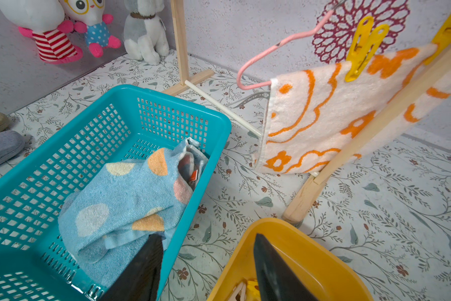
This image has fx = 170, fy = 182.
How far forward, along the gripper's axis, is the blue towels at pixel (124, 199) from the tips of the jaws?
Approx. 13.0 cm.
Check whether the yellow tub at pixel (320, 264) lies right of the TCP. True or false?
True.
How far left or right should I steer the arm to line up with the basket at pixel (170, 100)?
7.6 cm left.
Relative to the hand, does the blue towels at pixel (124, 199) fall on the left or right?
Left.
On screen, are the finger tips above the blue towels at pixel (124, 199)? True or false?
False.
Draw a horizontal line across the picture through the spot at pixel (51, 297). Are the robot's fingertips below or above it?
Above.
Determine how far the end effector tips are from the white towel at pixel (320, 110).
Approx. 22.1 cm.
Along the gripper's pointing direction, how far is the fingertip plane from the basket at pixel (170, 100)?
Approx. 27.6 cm.
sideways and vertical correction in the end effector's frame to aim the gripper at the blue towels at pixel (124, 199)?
12.5 cm left, then 8.8 cm down.
